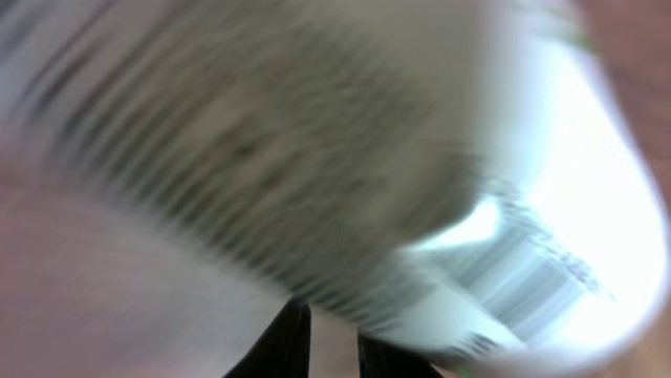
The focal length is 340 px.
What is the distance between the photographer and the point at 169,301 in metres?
0.099

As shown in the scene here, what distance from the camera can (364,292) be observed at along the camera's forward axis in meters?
0.091

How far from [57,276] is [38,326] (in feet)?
0.072

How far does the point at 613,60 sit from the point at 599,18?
0.011 metres

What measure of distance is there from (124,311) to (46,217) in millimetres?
35

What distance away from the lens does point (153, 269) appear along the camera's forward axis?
9.1cm

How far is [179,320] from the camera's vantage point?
4.09 inches

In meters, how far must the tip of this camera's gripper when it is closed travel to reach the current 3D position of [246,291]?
0.025

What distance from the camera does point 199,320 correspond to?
105mm

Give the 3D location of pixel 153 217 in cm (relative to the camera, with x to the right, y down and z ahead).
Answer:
(-4.3, 0.7, 8.1)

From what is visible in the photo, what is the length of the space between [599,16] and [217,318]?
0.409ft

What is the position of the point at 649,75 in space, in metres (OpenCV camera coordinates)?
(0.074, -0.026, 0.079)

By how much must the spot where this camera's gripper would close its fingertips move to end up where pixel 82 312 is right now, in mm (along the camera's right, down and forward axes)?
(-73, 2, 4)

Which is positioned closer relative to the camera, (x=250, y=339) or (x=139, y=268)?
(x=139, y=268)

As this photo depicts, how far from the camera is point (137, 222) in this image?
0.082 meters

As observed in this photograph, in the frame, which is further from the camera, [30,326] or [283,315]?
[30,326]

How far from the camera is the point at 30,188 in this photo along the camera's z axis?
0.256 feet

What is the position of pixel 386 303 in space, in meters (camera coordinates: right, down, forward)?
(0.014, 0.031, 0.089)

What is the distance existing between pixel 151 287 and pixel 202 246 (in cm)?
2.5

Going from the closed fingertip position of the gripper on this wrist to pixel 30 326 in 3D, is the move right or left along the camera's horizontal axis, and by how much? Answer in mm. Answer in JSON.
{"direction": "left", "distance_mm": 89}

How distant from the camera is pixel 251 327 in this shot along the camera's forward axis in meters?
0.108

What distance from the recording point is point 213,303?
0.329ft

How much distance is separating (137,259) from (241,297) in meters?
0.030
